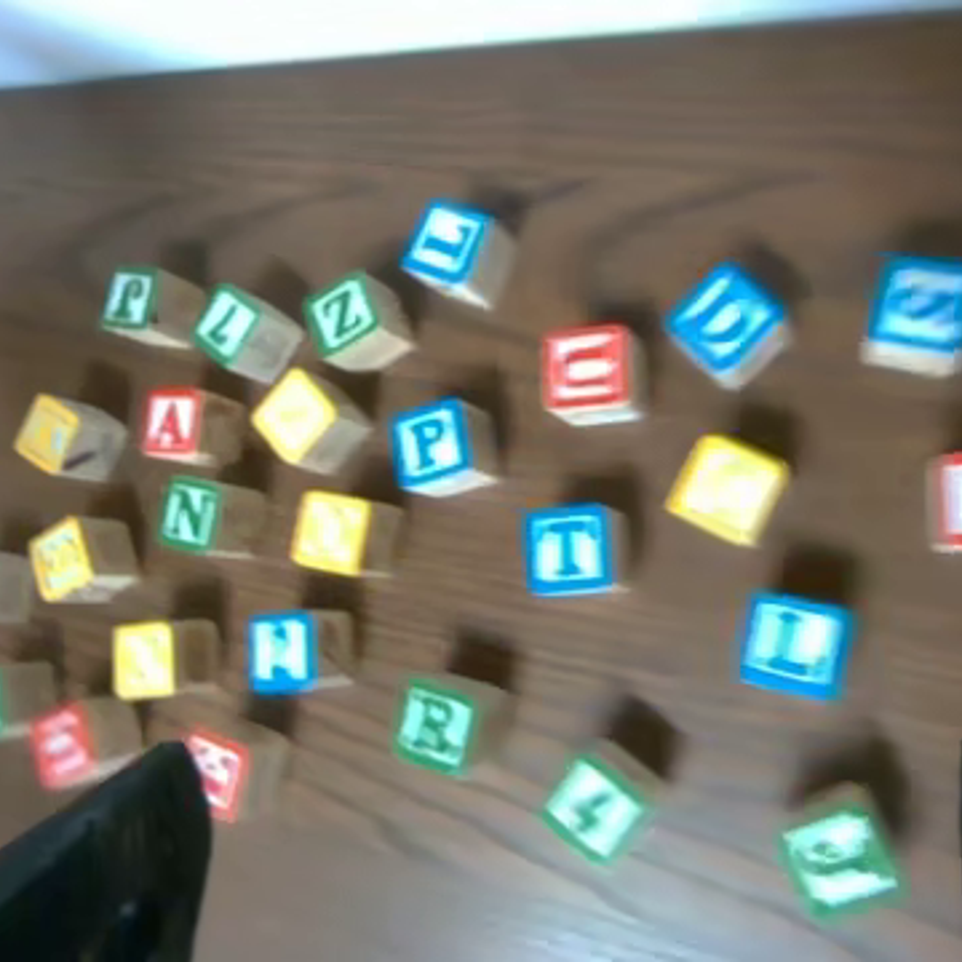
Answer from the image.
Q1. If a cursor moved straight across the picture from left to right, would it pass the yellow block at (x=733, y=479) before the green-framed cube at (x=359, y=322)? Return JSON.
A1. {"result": "no"}

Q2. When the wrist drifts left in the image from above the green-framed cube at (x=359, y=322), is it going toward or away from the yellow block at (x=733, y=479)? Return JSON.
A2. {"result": "away from"}

